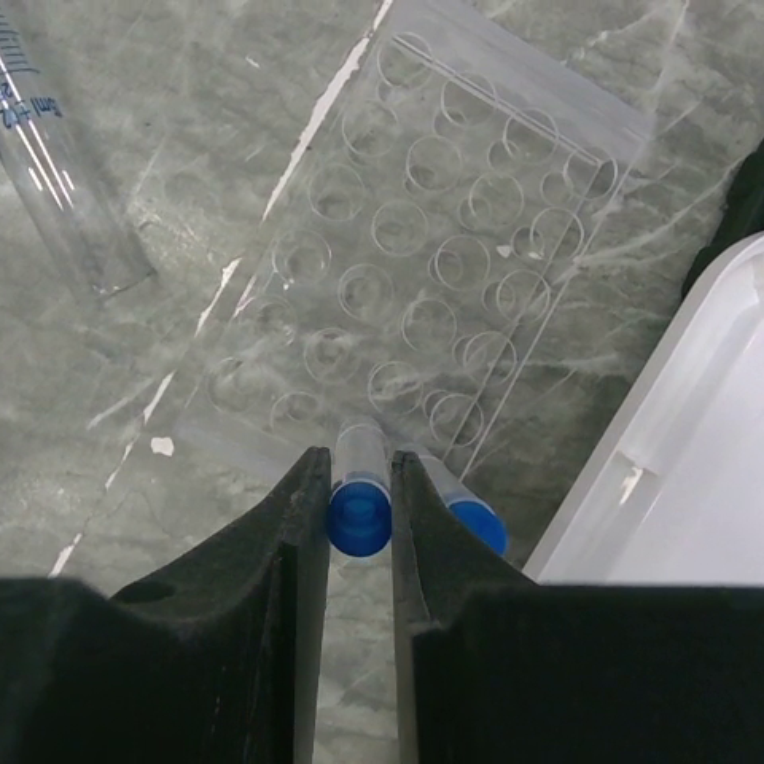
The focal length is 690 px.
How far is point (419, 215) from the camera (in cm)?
21.3
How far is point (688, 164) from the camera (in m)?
0.221
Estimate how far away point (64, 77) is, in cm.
19.9
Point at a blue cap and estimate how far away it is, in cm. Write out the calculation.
Location: (358, 505)
Endpoints: (358, 481), (358, 556)
Size in pixels = 556 - 481 = 75 px
Real size ≈ 1.4 cm
Depth = focal length × real size / size in pixels = 690 × 1.4 / 75 = 12.9 cm
